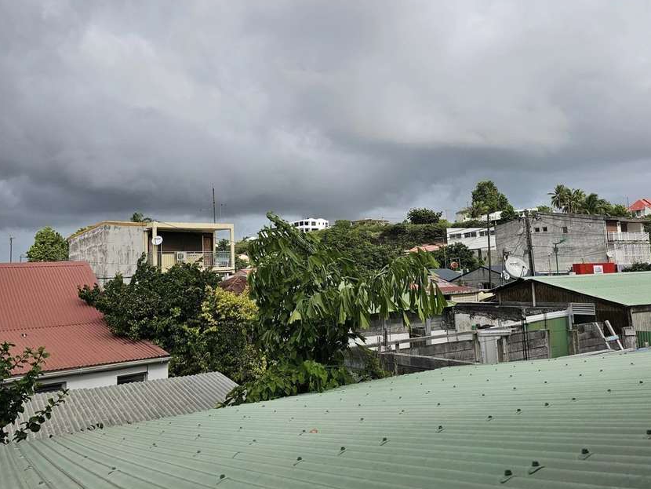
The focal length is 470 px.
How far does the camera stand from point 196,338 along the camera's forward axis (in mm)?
16999

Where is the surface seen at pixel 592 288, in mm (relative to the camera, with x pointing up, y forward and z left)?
(-2086, 22308, -12656)

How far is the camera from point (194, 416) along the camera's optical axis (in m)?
7.07

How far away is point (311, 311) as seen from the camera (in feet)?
25.9

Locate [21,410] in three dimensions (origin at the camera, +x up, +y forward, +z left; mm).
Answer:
(-2484, 7078, 4536)

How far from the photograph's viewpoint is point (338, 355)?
9.26m

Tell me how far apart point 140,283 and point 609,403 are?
628 inches

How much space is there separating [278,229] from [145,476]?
617 cm

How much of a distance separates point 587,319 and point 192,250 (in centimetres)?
2475

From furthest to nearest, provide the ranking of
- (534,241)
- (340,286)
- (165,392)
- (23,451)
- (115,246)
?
(534,241) > (115,246) > (165,392) > (340,286) > (23,451)

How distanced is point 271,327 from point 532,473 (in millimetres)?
7283

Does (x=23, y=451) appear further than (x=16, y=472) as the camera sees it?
Yes

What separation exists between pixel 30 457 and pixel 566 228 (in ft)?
150

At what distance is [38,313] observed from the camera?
16.2m

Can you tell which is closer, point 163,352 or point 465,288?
point 163,352

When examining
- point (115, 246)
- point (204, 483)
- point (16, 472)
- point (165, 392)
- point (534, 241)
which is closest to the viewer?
point (204, 483)

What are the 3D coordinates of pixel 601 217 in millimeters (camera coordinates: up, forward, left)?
(2495, 44133, -26019)

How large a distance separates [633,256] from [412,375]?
156 feet

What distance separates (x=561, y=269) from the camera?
43.6m

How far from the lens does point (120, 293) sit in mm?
16221

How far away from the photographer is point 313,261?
329 inches

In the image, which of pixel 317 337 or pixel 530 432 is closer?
pixel 530 432

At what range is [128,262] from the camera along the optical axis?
32326 mm
